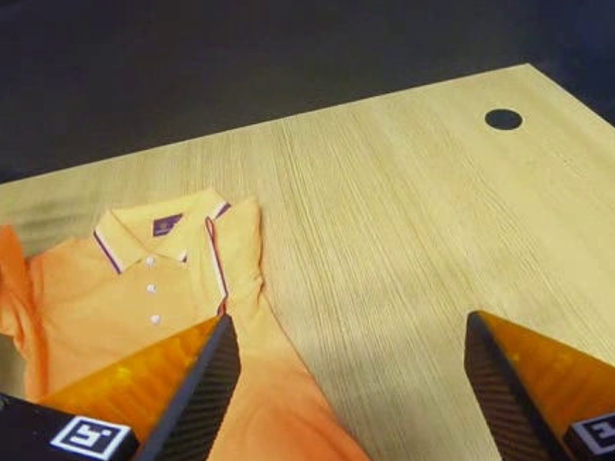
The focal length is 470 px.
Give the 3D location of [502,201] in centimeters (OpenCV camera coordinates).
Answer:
(21.7, -3.0, 47.2)

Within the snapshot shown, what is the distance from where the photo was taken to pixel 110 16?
49.1cm

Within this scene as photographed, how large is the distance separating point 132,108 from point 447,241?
19.44 inches

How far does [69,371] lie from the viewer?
39.3 centimetres

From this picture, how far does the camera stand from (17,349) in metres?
0.42

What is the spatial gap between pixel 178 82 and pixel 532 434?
24.98 inches

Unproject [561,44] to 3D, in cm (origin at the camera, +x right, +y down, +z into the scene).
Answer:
(42.9, -33.3, 60.8)

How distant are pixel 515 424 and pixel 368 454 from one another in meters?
0.26

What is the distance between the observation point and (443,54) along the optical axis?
2.015 feet

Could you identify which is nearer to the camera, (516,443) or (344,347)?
(516,443)

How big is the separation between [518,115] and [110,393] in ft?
2.07

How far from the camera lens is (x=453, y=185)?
1.664ft

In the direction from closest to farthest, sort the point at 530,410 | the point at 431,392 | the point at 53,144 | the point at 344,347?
the point at 530,410 < the point at 431,392 < the point at 344,347 < the point at 53,144

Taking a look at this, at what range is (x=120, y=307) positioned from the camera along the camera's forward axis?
0.45m

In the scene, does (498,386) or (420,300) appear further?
(420,300)

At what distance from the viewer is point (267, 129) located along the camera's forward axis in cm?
67.6

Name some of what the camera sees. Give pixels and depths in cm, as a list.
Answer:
- bare table (450,238): 45.5 cm

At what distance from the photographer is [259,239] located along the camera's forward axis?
1.613ft
